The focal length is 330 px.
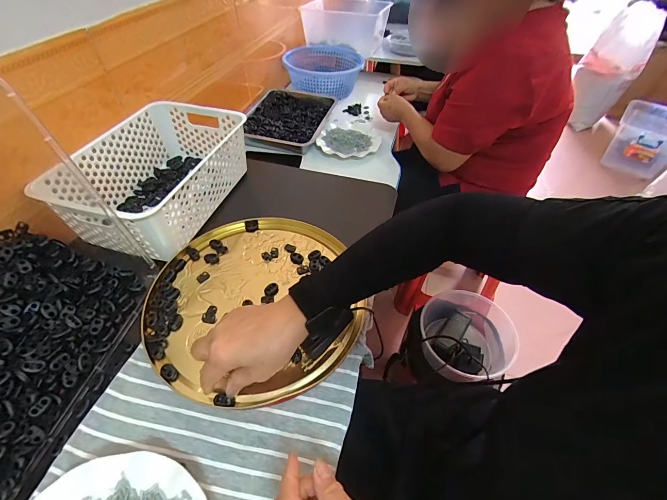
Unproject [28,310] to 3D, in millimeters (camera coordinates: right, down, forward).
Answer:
(-361, 72, 389)

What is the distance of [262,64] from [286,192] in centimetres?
62.6

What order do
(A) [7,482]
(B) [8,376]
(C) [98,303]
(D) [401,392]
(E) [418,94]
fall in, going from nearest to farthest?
(A) [7,482] → (B) [8,376] → (C) [98,303] → (D) [401,392] → (E) [418,94]

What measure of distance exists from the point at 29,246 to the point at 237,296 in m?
0.266

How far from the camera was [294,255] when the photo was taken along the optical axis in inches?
20.13

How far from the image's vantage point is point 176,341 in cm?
42.3

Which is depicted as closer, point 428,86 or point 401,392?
point 401,392

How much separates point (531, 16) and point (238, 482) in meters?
0.887

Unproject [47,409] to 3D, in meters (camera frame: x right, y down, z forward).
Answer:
(-0.307, 0.171, 0.352)

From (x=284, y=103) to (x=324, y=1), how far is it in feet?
1.793

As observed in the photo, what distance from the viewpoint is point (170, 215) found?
470 mm

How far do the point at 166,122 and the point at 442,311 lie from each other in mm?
819

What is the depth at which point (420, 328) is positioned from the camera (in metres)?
0.833

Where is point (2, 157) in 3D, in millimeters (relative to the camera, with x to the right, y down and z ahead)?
(-429, -120, 426)

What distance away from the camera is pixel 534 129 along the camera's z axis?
0.741 meters

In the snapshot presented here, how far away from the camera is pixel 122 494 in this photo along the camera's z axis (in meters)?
0.306

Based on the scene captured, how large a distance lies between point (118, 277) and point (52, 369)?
5.46 inches

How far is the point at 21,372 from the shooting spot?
0.351 m

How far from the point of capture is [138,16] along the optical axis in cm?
56.8

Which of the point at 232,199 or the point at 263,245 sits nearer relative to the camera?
the point at 263,245

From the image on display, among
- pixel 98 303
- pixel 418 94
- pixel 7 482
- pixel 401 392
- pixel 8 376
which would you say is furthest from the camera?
pixel 418 94

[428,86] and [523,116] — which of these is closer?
[523,116]

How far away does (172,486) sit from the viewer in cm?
30.4
